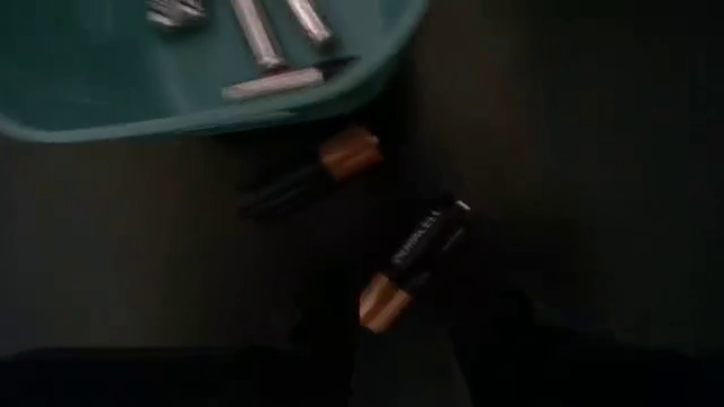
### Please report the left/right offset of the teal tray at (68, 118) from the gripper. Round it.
9 centimetres left

